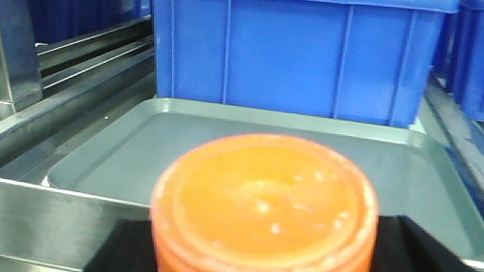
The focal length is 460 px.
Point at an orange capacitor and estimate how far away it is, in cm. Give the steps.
Location: (260, 193)
Endpoints: (154, 248), (373, 248)
Apparent size = 373 - 154 = 219 px
Real size ≈ 4.3 cm
Distance from the camera = focal length * real size / apparent size = 460 * 4.3 / 219 = 9.0 cm
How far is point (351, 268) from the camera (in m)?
0.087
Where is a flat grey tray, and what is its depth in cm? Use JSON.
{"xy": [135, 153], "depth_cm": 46.3}
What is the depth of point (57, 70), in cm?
64.8
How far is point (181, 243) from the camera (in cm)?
8.5
